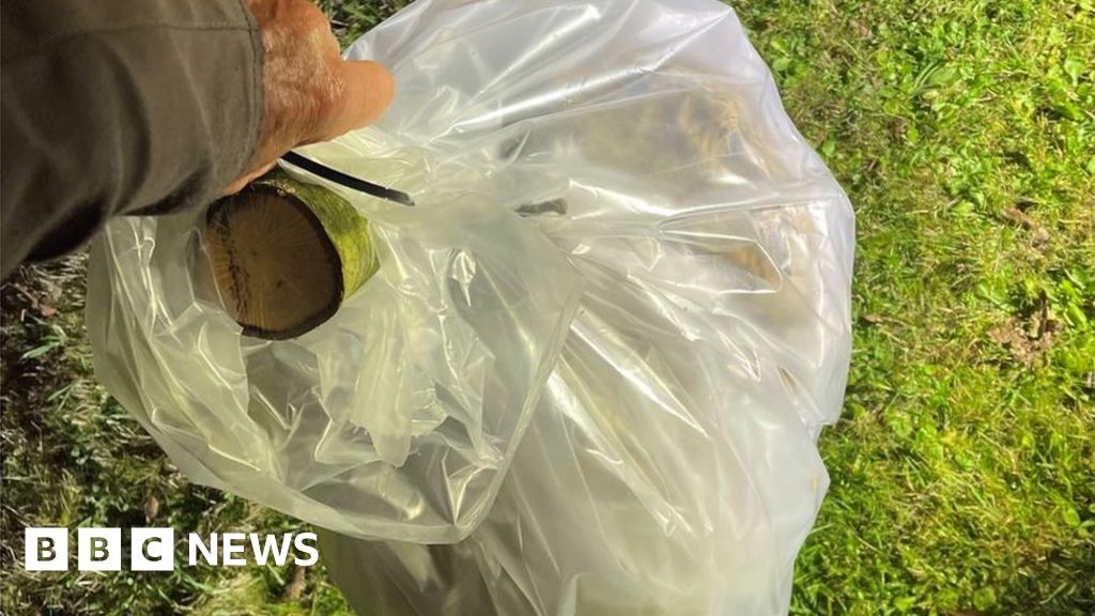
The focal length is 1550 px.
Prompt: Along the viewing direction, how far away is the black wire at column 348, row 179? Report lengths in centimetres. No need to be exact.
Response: 86 cm

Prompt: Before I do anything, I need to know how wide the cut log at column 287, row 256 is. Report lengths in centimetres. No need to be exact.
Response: 9 cm

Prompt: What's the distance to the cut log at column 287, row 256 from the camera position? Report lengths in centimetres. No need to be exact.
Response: 82 cm

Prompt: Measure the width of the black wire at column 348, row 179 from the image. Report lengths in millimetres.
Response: 6 mm

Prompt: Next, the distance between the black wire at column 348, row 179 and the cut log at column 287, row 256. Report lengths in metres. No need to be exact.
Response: 0.06 m

